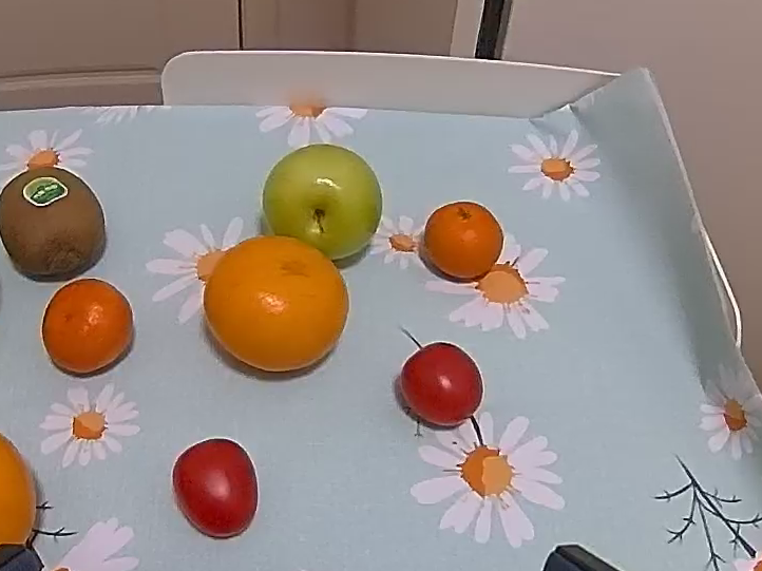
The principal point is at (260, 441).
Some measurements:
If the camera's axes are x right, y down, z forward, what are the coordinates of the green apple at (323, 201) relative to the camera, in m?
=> (0.018, -0.073, 0.342)
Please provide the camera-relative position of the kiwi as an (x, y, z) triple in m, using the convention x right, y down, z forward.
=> (-0.108, -0.072, 0.345)
